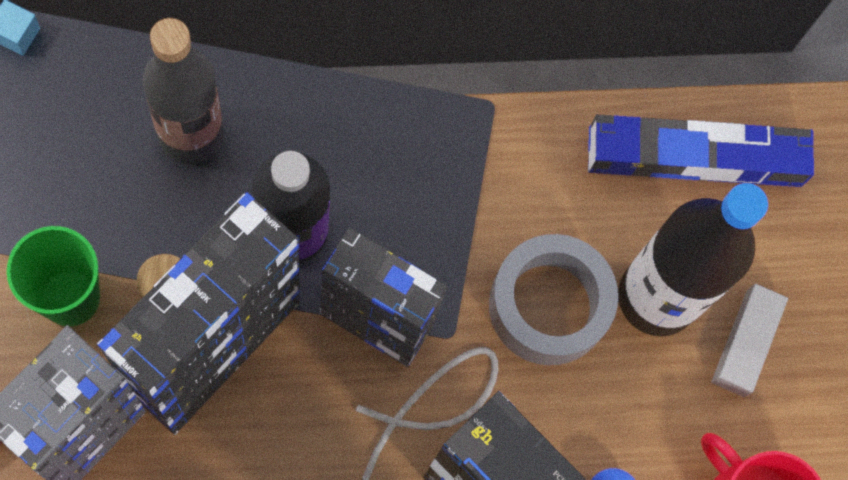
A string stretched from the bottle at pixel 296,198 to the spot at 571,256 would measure 27 centimeters.
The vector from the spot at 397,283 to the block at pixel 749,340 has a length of 35 centimeters.
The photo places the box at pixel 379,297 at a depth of 124 centimeters.
